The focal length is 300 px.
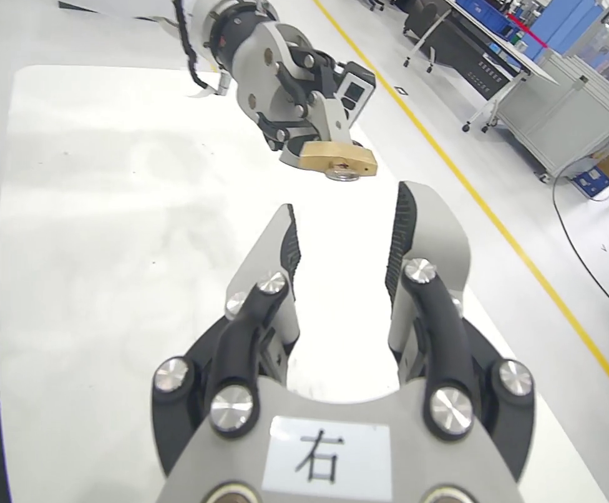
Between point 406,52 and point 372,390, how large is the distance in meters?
4.080

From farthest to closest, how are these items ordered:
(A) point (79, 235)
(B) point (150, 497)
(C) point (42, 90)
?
(C) point (42, 90) → (A) point (79, 235) → (B) point (150, 497)

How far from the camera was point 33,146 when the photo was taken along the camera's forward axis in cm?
40.1

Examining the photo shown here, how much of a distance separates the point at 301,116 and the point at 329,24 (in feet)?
11.955

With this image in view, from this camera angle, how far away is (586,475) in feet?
1.306

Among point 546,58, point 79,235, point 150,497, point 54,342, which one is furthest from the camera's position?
point 546,58

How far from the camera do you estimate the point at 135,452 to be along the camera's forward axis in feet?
0.965

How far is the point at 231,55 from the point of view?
8.75 inches

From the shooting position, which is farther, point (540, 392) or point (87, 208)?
point (540, 392)

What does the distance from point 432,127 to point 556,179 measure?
1.545 meters

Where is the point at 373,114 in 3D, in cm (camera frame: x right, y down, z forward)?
(56.5, -109.5, 221.4)

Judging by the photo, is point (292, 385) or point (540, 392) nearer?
point (292, 385)

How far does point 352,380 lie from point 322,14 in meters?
3.863

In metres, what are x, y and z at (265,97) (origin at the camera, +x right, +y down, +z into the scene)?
(-0.029, -0.117, 0.215)

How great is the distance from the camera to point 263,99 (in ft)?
0.709

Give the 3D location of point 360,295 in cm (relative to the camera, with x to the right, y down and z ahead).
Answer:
(8.5, 6.3, 43.7)

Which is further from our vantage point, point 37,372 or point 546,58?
point 546,58

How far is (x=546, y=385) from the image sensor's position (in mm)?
1404

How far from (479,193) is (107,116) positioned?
93.35 inches

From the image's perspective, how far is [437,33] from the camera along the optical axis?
107.98 inches

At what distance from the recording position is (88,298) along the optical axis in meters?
0.341

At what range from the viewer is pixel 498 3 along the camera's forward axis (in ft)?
8.444

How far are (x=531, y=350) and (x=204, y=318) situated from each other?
1.793m
